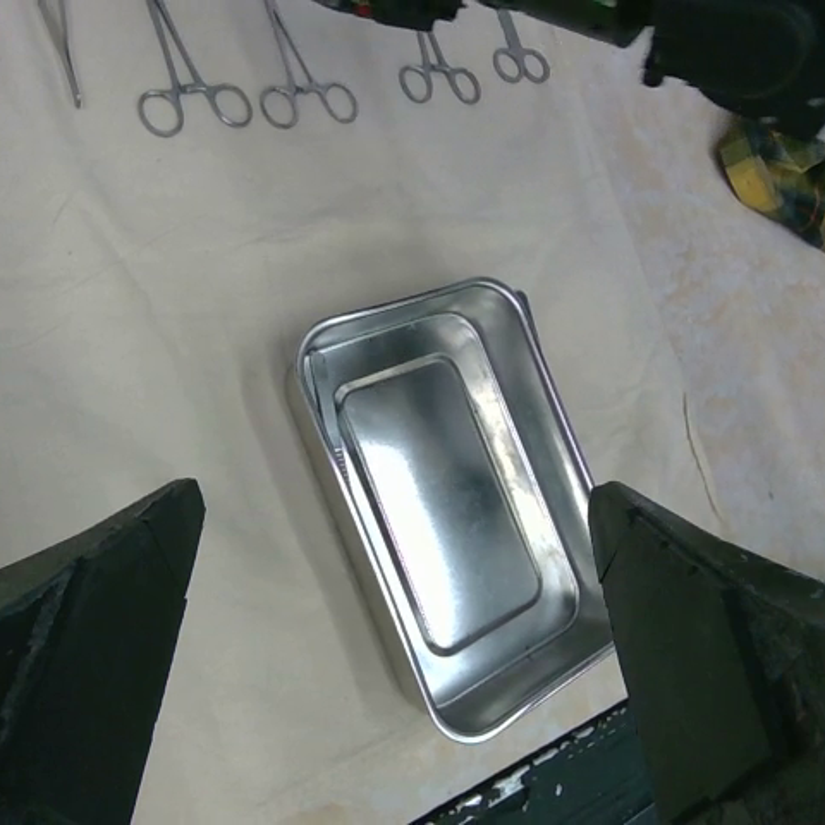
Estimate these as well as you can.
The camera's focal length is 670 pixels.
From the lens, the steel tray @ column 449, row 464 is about 17in away.
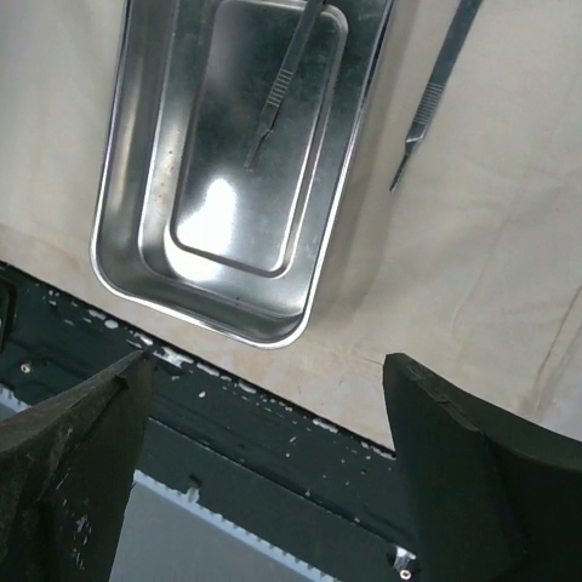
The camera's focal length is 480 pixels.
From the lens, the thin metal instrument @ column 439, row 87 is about 11in away.
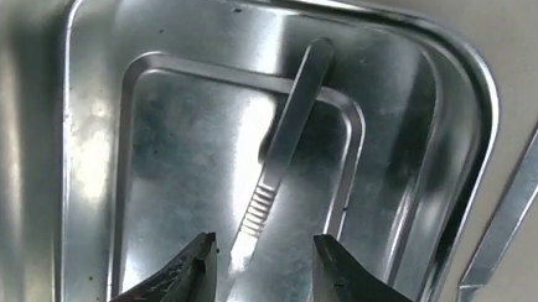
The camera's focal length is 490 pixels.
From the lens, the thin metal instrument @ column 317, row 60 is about 7in away.
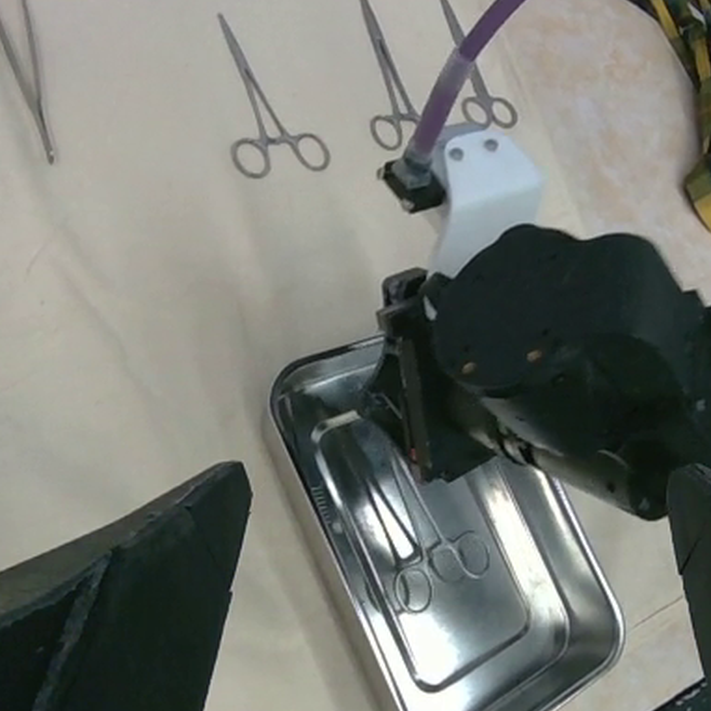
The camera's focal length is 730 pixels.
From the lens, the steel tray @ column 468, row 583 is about 18in away.
